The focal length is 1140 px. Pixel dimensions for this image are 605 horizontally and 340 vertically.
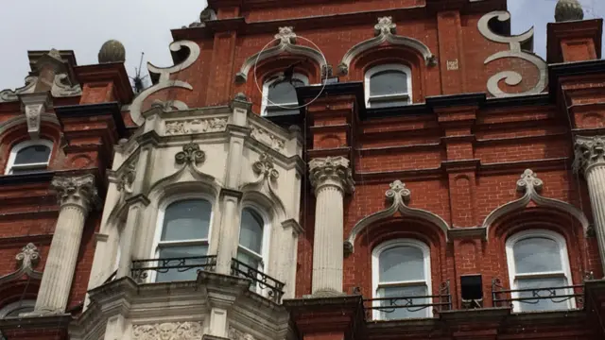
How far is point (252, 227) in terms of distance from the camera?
2086 cm

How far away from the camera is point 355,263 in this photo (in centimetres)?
2095

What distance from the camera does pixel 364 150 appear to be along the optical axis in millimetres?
23000

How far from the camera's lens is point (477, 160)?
72.1 feet

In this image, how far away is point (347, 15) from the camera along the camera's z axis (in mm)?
26531

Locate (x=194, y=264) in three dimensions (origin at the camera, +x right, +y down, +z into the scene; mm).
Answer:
(-1852, 1626, 19547)

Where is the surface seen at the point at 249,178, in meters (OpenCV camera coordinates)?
(-0.99, 0.15, 21.19)

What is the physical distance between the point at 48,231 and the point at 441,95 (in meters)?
8.38

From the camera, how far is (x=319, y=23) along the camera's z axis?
26656 millimetres

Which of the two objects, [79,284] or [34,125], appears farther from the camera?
[34,125]

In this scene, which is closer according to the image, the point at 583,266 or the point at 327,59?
the point at 583,266

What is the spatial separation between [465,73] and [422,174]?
133 inches

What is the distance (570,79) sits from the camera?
22.6m

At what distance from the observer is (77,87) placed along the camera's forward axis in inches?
1037

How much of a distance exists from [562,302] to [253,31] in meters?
10.6

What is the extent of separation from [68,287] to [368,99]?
779 centimetres

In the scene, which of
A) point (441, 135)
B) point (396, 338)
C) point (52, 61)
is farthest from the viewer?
point (52, 61)

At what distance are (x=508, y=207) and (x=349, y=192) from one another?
9.93 feet

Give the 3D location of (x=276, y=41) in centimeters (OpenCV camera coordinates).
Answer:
(-60, -297, 2633)

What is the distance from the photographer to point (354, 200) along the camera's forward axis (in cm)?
2200

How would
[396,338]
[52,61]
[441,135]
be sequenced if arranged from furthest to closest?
[52,61]
[441,135]
[396,338]

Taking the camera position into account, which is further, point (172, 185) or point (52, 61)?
point (52, 61)

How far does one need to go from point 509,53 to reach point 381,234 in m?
5.82
